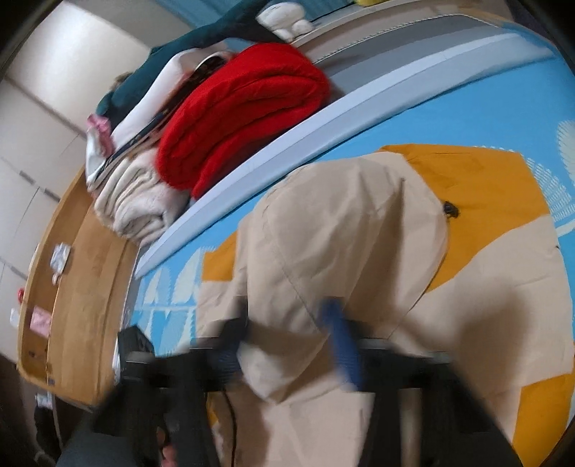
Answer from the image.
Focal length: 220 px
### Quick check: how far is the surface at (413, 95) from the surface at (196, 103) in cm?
The distance from the surface at (413, 95) to the surface at (196, 103) is 46.0 cm.

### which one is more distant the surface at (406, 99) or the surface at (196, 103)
Between the surface at (406, 99) and the surface at (196, 103), the greater distance from the camera belongs to the surface at (196, 103).

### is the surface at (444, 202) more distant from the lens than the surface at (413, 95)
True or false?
False.

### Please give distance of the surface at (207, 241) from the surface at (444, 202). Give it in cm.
The surface at (207, 241) and the surface at (444, 202) are 51.1 cm apart.

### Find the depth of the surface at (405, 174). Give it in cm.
Seen from the camera, the surface at (405, 174) lies at a depth of 22.2 cm.

